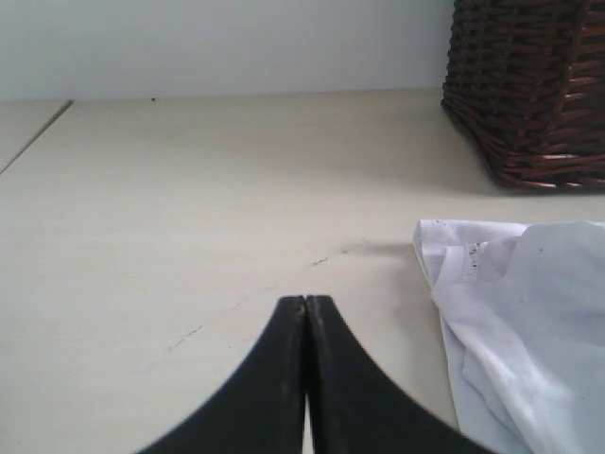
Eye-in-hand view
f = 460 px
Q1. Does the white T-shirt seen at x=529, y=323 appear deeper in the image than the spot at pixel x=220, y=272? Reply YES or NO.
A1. NO

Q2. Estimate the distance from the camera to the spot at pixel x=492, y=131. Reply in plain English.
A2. Estimated at 472 mm.

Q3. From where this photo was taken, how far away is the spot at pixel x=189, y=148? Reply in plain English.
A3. Depth: 547 mm.

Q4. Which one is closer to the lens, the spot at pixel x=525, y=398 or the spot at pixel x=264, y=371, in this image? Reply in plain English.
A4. The spot at pixel x=264, y=371 is closer to the camera.

